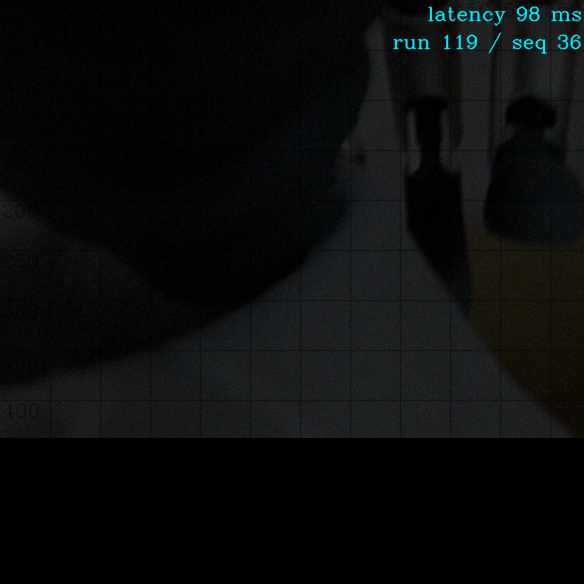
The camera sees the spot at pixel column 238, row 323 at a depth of 6.9 centimetres.
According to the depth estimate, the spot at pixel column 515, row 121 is 12.7 centimetres from the camera.
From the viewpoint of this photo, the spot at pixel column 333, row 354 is 7.2 centimetres away.
